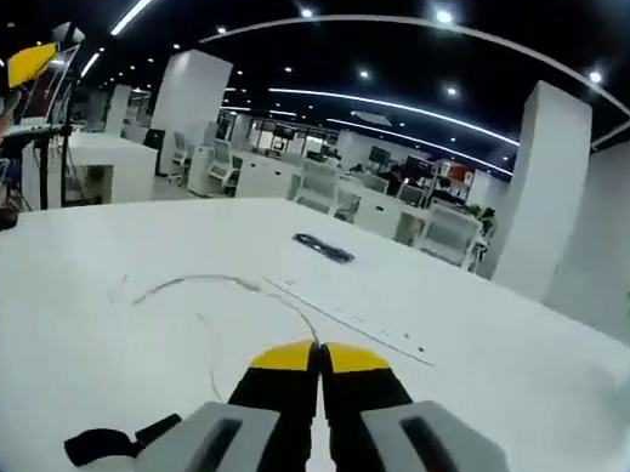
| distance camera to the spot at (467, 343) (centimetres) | 35.0 |
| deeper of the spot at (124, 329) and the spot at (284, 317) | spot at (284, 317) |
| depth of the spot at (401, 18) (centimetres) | 175.3 |
